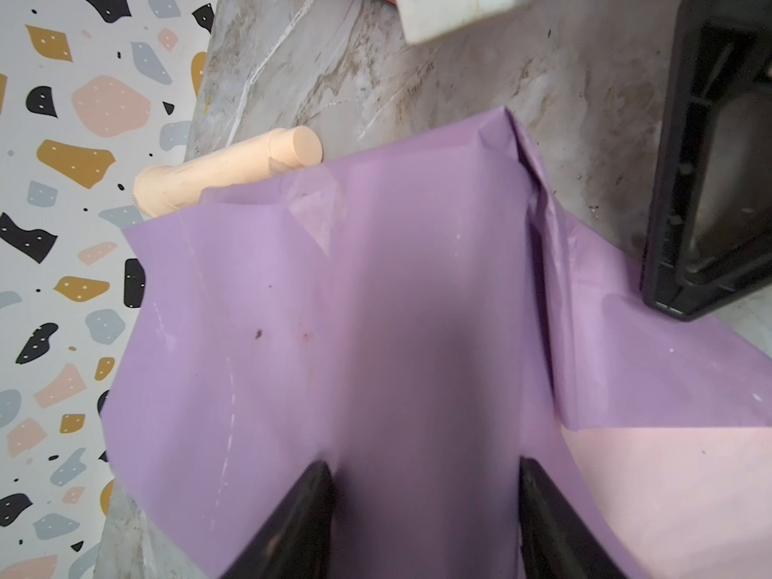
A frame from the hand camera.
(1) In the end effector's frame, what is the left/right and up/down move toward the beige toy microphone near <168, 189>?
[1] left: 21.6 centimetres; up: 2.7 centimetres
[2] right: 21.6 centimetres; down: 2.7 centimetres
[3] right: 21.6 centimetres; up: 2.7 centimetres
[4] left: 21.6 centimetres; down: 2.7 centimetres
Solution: 1
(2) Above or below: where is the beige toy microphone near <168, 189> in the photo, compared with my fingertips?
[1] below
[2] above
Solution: 2
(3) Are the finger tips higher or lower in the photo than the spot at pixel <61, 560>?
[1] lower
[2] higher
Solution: 2
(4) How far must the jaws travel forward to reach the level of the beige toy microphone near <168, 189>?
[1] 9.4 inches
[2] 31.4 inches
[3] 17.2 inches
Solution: 1
